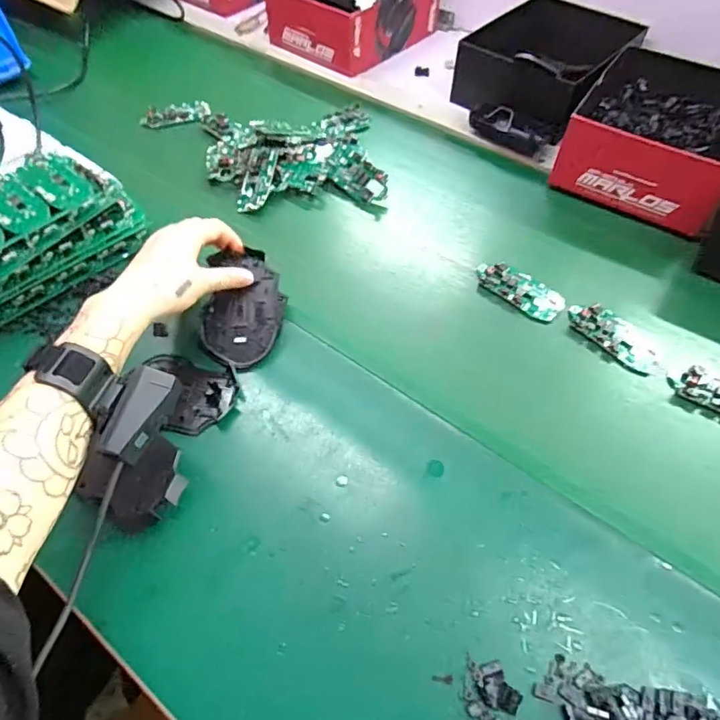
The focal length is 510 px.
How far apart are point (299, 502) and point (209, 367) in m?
0.162

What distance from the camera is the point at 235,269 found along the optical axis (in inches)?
19.13

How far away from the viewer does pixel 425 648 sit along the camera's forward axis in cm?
36.4

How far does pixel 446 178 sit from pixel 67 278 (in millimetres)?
478

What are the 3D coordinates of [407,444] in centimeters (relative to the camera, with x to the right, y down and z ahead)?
(4.2, 7.5, 44.9)

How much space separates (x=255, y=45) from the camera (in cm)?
88.1

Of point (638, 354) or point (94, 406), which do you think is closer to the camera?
point (94, 406)

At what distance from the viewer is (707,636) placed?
0.363m

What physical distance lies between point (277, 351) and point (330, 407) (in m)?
0.083

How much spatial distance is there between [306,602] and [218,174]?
1.718 feet

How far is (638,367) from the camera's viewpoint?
50.5 cm

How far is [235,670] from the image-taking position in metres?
0.360

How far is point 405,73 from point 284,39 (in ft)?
0.694

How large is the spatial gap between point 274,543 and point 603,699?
0.826 ft

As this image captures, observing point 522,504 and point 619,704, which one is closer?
point 619,704

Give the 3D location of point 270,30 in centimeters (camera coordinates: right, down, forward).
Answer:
(-14.9, -55.1, 85.2)

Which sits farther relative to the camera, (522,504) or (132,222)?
(132,222)

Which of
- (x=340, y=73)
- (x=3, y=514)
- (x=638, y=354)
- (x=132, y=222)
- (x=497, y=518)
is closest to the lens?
(x=3, y=514)

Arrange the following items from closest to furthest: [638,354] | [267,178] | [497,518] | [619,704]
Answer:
[619,704] → [497,518] → [638,354] → [267,178]

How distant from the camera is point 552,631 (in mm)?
369

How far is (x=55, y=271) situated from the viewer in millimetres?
545

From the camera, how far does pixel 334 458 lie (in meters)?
0.442

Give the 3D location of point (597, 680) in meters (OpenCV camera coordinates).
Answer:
(0.163, 0.220, 0.350)
